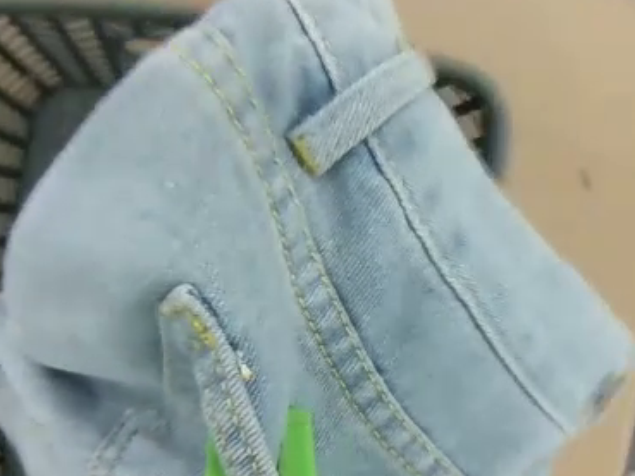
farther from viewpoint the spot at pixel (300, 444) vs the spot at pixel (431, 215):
spot at pixel (431, 215)
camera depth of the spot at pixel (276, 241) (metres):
0.136
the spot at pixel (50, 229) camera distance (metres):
0.129
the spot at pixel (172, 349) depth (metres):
0.130
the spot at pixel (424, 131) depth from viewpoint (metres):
0.149
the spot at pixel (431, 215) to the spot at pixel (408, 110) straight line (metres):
0.026
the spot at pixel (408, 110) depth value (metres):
0.148
